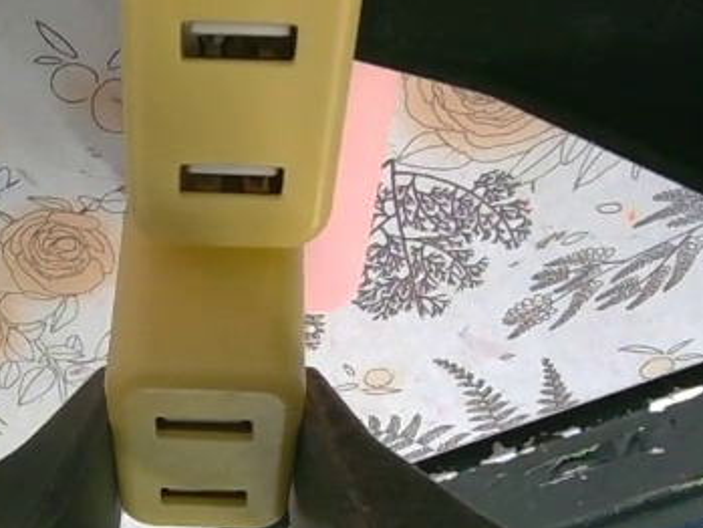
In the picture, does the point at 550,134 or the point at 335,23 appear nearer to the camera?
the point at 335,23

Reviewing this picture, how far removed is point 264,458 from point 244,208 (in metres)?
0.03

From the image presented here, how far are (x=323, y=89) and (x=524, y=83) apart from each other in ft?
0.13

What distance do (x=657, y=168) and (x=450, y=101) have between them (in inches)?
2.88

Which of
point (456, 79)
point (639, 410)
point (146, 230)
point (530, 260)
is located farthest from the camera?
point (639, 410)

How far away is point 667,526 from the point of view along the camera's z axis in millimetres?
287

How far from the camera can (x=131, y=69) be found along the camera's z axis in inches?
3.65

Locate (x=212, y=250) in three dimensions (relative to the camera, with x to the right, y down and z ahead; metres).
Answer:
(-0.019, -0.002, 0.114)

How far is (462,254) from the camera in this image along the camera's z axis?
21.1 centimetres

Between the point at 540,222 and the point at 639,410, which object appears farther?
the point at 639,410

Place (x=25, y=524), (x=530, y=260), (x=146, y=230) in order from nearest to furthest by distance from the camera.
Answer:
(x=25, y=524), (x=146, y=230), (x=530, y=260)

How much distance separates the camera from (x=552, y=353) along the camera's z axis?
0.23 metres

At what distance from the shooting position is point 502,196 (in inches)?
7.92

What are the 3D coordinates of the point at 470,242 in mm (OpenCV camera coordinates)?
(27, -5, 209)

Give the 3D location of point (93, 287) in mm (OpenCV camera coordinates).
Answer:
(-63, 6, 204)

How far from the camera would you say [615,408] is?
25.2cm

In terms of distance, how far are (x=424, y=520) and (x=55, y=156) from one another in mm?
130

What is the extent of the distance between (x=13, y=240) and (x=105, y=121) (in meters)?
0.04

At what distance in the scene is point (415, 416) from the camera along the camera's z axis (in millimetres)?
246

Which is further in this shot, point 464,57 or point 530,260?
point 530,260

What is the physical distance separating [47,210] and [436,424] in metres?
0.12

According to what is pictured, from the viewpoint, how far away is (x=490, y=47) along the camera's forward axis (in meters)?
0.12

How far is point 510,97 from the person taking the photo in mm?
125
